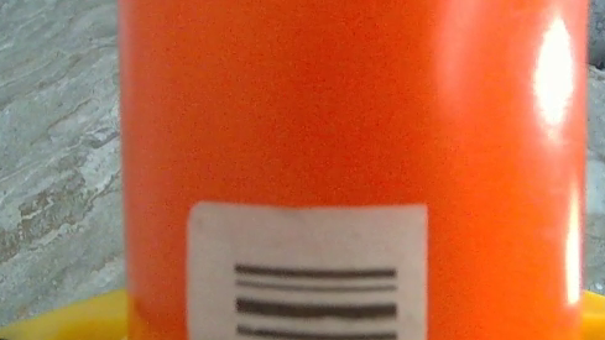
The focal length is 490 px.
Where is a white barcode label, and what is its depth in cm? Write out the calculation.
Pixel: (306, 297)
Edge pixels: (187, 305), (424, 306)
Size in pixels = √((424 - 187)² + (306 - 305)²) = 237 px
True size ≈ 2.4 cm
Depth = focal length · true size / size in pixels = 490 · 2.4 / 237 = 5.0 cm
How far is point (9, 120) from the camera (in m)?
0.418
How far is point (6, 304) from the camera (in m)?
0.313
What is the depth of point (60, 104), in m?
0.439
